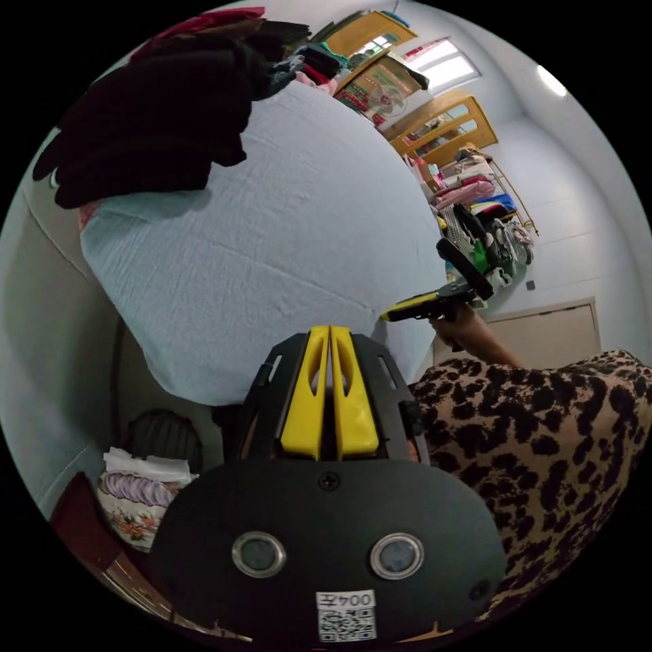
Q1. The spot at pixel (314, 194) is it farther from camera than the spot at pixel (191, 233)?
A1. Yep

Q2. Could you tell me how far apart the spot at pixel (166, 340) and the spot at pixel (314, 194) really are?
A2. 37.4 centimetres

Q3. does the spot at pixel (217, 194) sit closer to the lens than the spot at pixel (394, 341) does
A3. Yep

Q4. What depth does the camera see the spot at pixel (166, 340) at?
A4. 17.9 centimetres

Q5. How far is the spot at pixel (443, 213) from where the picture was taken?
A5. 162.4 centimetres

